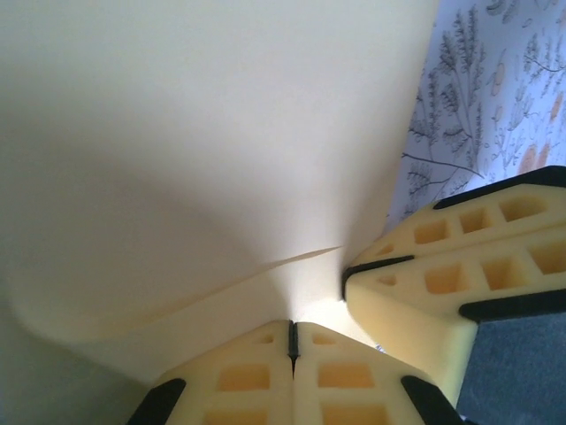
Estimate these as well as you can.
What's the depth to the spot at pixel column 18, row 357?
5 centimeters
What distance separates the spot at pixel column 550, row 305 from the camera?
7 centimeters
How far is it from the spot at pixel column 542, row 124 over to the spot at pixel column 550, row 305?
21 centimeters
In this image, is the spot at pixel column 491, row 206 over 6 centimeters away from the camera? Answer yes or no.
yes
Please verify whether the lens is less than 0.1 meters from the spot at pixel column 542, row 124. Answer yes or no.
no
